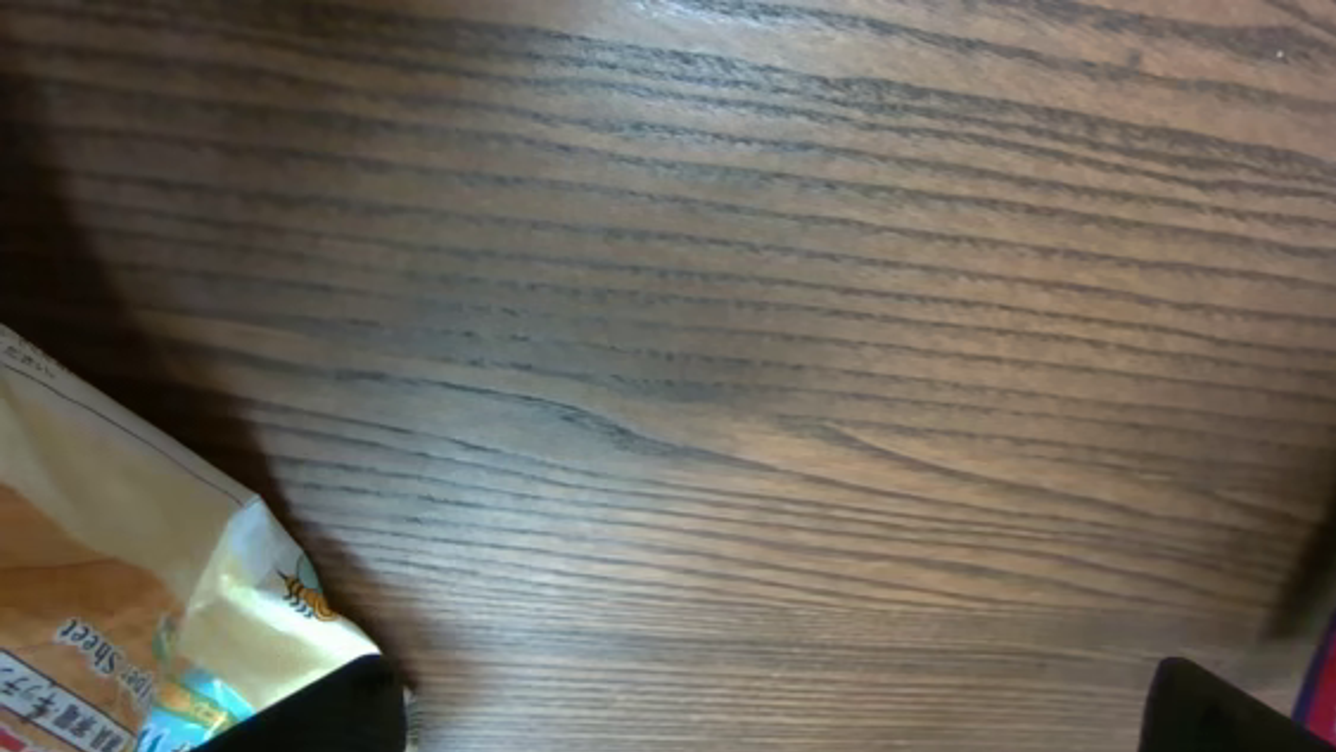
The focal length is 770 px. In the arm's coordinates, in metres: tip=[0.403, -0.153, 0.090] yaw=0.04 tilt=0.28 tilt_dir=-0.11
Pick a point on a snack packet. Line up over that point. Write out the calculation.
Snack packet: at (172, 627)
Spot straight below the gripper: (642, 378)
Offset right in the image ≈ -0.090 m
Offset up in the image ≈ -0.021 m
Image right, in the arm's axes = (cos(yaw), sin(yaw)) = (cos(0.04), sin(0.04)) = (0.999, 0.040)
Image up, in the arm's axes = (-sin(yaw), cos(yaw)) = (-0.040, 0.999)
Move = offset right × image right + offset up × image up = -0.090 × (0.999, 0.040) + (-0.021) × (-0.040, 0.999) = (-0.089, -0.025) m
Goal = tip + move = (0.403, -0.153) + (-0.089, -0.025) = (0.314, -0.178) m
Distance to move = √((-0.089)² + (-0.025)²) = 0.092 m
Lined up already (within 0.02 m)? 0.092 ≥ 0.02, so no
